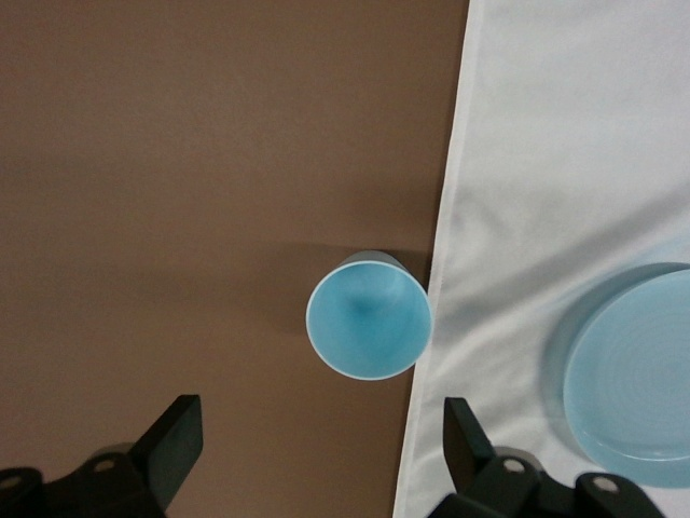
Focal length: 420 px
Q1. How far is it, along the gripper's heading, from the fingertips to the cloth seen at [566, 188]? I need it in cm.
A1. 15.8 cm

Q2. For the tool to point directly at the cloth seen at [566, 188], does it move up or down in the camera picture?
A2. up

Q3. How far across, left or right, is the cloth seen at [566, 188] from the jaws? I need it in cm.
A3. right by 17.4 cm

